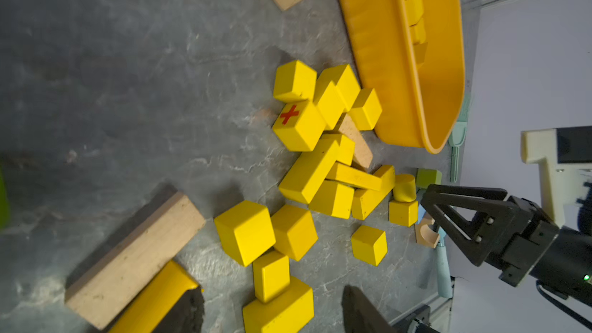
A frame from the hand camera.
As the wrist camera sees it, which direction, left or right, brings the gripper toward contact with the plain tan wooden block at (114, 281)? -> Left
If the camera image were flipped horizontally, on which side of the plain tan wooden block at (114, 281) would the red cross appear, left or right? -> Left
If the camera's near clipping plane were pushed steadily outward, which of the red cross or the plain tan wooden block at (114, 281) would get clipped first? -> The plain tan wooden block
If the plain tan wooden block at (114, 281) were put where the red cross is and the red cross where the plain tan wooden block at (114, 281) is, would the red cross be moving away from the camera? -> No
